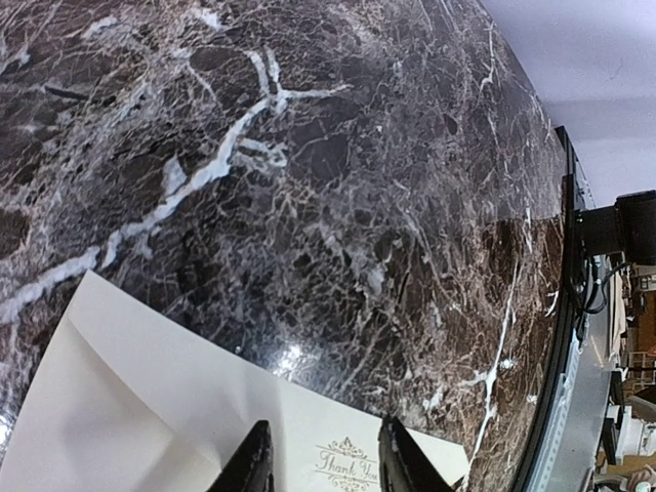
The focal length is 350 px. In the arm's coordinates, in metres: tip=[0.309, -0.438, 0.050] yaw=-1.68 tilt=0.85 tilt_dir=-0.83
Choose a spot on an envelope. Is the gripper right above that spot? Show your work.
Envelope: pixel (137, 405)
Going straight down, the gripper lands at: (274, 410)
Offset right in the image ≈ -0.048 m
Offset up in the image ≈ 0.006 m
Image right, in the arm's axes = (cos(yaw), sin(yaw)) = (cos(-1.68), sin(-1.68)) = (-0.109, -0.994)
Image up, in the arm's axes = (-sin(yaw), cos(yaw)) = (0.994, -0.109)
Move = offset right · image right + offset up · image up = -0.048 · (-0.109, -0.994) + 0.006 · (0.994, -0.109) = (0.011, 0.047) m
New position = tip + move = (0.309, -0.438) + (0.011, 0.047) = (0.320, -0.391) m
Distance to move = √(0.011² + 0.047²) = 0.048 m
Lined up (within 0.02 m)? 0.048 ≥ 0.02, so no
